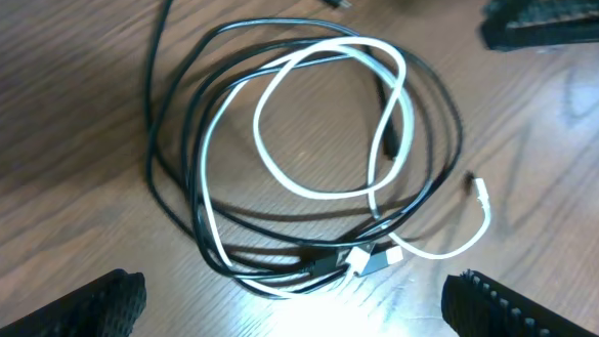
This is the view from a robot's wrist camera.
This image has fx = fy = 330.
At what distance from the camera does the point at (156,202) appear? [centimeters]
Roughly 21.4 centimeters

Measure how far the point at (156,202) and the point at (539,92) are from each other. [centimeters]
Roughly 35.3 centimeters

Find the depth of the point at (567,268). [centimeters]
Roughly 31.1 centimeters

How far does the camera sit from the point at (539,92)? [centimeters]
Roughly 32.0 centimeters

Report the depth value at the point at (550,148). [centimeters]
Roughly 31.8 centimeters

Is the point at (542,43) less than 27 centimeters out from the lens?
Yep

